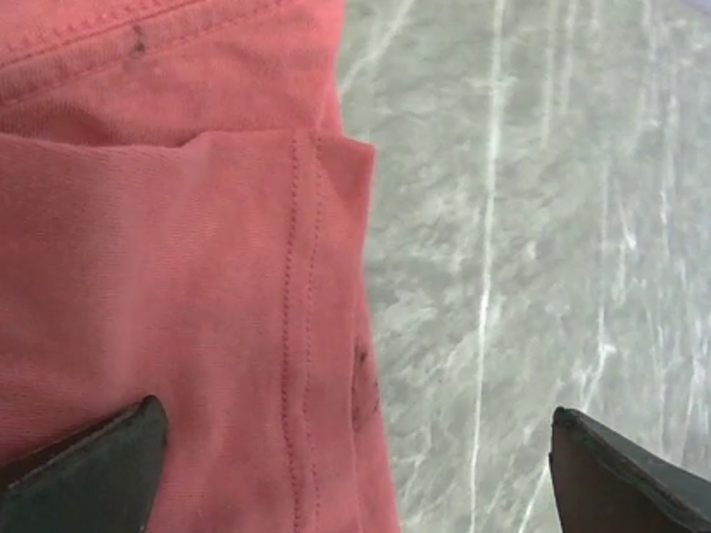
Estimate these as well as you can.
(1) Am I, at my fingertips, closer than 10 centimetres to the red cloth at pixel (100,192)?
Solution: Yes
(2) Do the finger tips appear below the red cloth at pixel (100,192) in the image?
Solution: Yes
